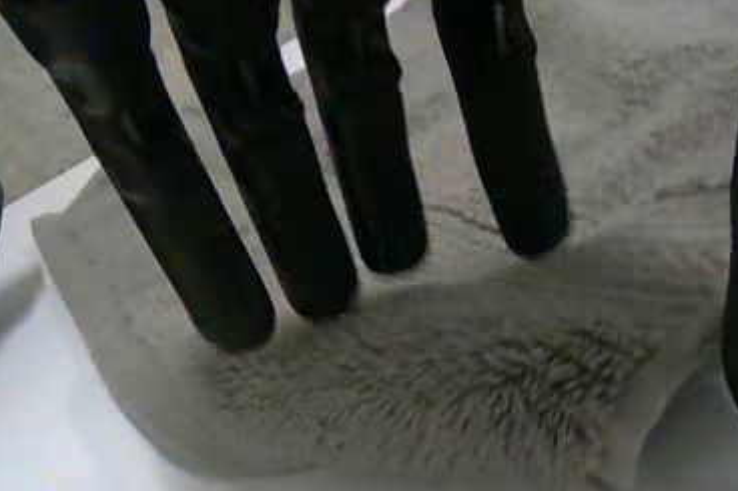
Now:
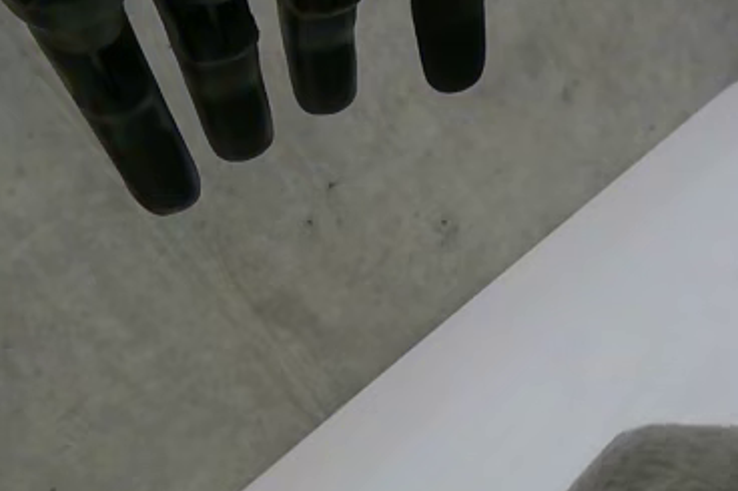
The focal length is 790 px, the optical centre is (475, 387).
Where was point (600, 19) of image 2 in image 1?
out of view
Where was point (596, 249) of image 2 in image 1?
out of view
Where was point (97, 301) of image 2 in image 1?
out of view
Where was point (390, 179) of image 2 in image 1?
out of view
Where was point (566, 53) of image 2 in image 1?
out of view
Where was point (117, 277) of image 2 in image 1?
out of view
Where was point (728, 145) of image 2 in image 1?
out of view
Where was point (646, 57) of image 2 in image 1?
out of view
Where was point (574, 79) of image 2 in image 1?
out of view
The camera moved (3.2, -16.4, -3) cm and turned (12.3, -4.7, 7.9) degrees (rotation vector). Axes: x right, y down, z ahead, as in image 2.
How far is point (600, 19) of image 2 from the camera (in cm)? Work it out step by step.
In image 1: out of view, so can't triangulate
Estimated depth ≈ 84.1 cm
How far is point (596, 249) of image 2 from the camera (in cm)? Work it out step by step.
In image 1: out of view, so can't triangulate
Estimated depth ≈ 69.1 cm
